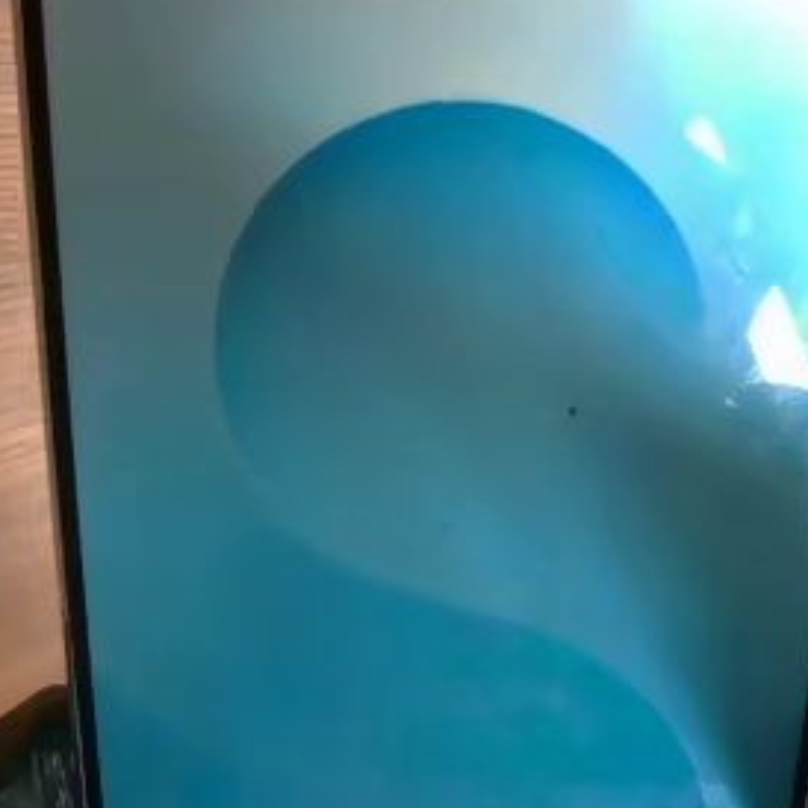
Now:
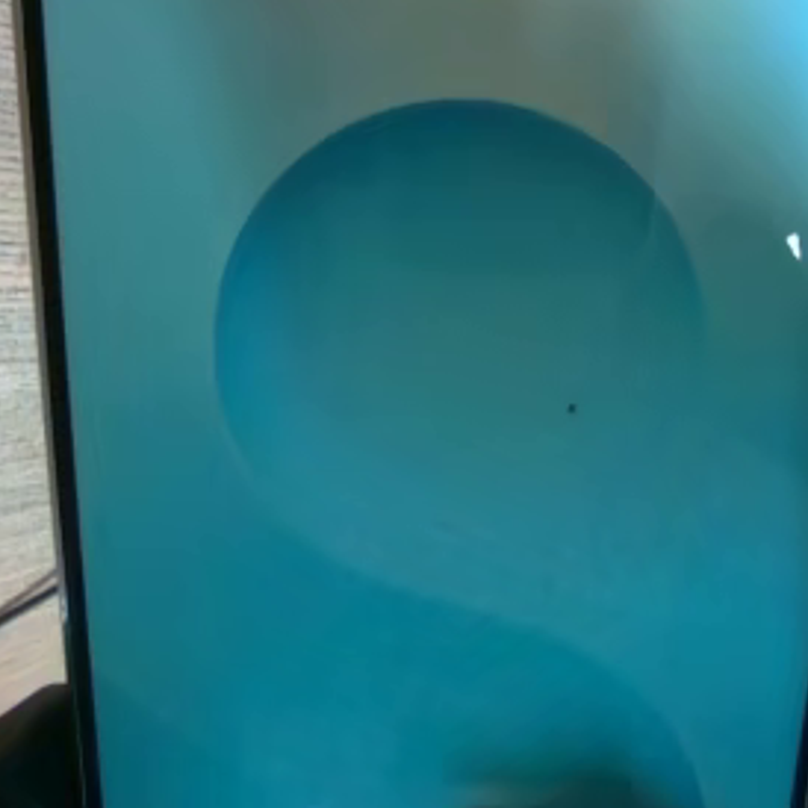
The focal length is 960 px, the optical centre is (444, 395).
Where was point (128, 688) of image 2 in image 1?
moved
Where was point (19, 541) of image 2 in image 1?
hidden
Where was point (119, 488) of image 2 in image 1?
moved
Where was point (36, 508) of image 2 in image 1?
hidden
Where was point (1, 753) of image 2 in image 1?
on the gripper
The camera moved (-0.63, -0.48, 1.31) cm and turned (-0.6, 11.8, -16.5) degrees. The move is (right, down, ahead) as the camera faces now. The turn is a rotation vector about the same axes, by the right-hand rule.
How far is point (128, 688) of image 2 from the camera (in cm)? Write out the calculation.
In image 1: it moved, so can't triangulate
Depth by eye: about 8.8 cm
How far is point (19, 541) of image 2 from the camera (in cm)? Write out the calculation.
In image 1: hidden, so can't triangulate
Depth by eye: about 30.9 cm
